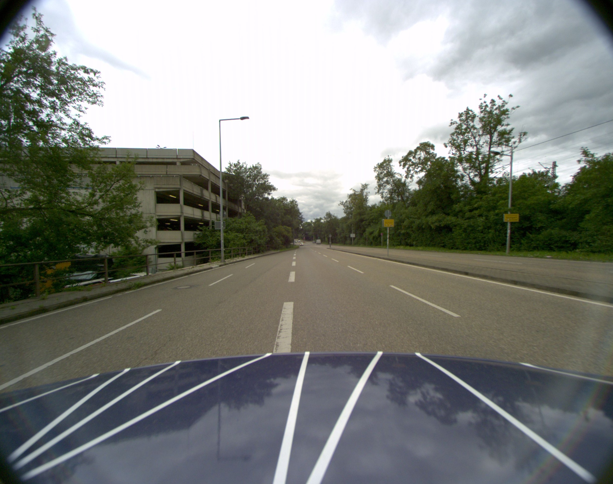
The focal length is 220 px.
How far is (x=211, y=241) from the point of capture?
25.1 meters

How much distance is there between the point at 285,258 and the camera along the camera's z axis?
71.6 feet

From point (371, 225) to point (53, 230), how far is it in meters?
47.7

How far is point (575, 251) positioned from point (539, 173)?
30586mm

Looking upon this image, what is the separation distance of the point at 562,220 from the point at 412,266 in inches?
604

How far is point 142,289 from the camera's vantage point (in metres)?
8.59

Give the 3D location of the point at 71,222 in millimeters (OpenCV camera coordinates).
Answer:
(-7730, -699, 7049)

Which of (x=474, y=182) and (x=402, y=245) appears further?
(x=402, y=245)

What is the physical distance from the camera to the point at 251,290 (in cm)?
788

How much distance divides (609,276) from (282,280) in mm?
11956

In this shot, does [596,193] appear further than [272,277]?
Yes

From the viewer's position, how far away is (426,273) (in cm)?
983

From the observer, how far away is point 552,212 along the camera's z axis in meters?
17.0

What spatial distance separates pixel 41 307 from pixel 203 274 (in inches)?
271

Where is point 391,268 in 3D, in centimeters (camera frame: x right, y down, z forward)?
(455, 133, 1171)

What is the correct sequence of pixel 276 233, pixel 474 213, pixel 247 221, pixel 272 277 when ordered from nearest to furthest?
pixel 272 277 → pixel 474 213 → pixel 247 221 → pixel 276 233

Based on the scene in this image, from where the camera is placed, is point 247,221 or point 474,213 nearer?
point 474,213

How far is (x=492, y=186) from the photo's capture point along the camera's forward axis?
19.6 meters

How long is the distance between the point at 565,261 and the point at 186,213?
99.3 ft

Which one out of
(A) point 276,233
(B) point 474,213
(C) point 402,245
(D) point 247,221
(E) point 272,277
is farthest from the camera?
(A) point 276,233

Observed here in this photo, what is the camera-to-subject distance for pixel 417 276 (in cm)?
922

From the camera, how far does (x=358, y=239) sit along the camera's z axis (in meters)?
57.5

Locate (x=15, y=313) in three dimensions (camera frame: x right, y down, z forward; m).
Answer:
(-7.24, 1.70, 5.32)
